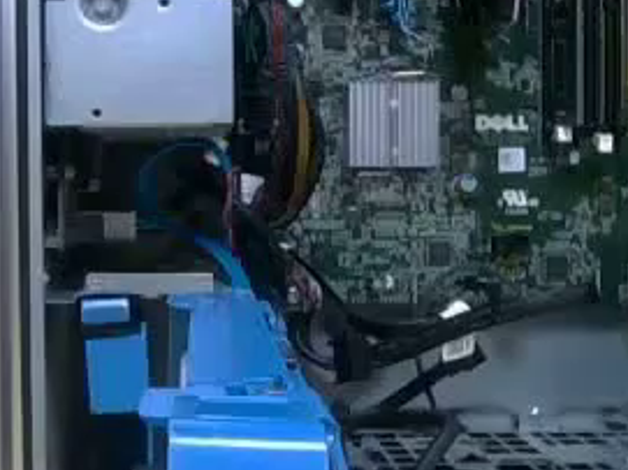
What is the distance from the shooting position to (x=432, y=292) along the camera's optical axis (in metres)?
0.465

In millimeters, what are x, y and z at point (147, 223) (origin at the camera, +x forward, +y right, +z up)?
(370, -68, 5)

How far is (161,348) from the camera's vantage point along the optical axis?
1.048 feet

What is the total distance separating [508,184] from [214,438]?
0.373 m

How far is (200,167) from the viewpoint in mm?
379

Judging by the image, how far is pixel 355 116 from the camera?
448 millimetres

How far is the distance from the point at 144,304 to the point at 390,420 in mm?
184

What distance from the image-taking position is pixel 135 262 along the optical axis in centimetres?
36.3

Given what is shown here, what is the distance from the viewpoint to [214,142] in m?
0.364

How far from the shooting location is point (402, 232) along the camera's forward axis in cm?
46.1

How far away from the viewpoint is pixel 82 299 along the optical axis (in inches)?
12.02

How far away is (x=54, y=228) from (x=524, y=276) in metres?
0.250

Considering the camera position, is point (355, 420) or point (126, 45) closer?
point (126, 45)

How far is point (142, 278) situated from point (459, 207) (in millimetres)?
202

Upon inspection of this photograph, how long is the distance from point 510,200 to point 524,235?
0.018 metres

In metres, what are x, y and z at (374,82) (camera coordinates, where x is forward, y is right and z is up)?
(0.449, 0.028, 0.073)

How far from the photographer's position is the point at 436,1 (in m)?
0.456

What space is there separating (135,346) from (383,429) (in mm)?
182

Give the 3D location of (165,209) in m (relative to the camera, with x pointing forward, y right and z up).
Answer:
(0.376, -0.062, 0.011)
